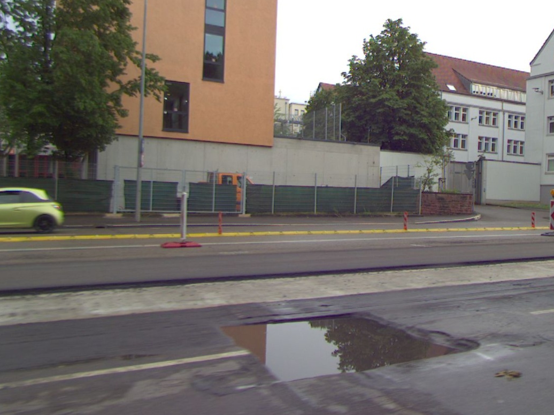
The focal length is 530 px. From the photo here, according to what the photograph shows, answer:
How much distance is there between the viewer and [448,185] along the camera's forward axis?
131 feet

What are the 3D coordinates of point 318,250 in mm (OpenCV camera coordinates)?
(946, 918, 11660)

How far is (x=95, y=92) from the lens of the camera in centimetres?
2445

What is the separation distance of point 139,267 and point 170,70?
23.8 metres

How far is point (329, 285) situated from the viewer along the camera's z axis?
27.7 ft

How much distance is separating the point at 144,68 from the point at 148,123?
524cm

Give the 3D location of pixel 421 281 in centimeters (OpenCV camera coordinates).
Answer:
(250, 124, 889)

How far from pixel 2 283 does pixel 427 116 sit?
42.0 m

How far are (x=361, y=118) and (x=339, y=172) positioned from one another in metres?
14.0

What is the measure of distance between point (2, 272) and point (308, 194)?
69.0 feet

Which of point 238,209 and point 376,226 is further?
point 238,209

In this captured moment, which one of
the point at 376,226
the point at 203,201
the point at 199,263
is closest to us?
the point at 199,263

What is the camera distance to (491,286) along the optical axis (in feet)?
27.1

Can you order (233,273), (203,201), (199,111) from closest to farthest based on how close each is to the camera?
(233,273)
(203,201)
(199,111)

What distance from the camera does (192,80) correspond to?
3180 centimetres

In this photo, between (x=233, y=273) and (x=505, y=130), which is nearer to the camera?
(x=233, y=273)

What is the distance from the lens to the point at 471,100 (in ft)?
237

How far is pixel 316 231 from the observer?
17.5 metres

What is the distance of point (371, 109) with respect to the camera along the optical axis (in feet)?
156

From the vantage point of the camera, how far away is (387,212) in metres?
30.9

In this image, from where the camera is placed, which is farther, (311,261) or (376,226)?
(376,226)

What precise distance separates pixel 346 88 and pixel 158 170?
82.9 feet

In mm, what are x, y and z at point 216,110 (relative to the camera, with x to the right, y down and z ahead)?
(-3519, -5617, 32402)
